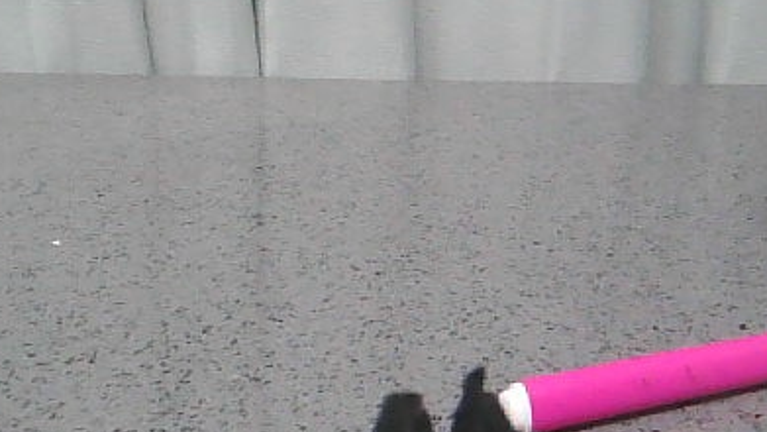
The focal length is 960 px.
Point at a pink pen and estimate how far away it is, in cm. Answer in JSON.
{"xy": [573, 397], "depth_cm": 28.3}
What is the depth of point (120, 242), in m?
0.405
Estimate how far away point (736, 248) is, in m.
0.409
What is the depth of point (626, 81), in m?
0.667
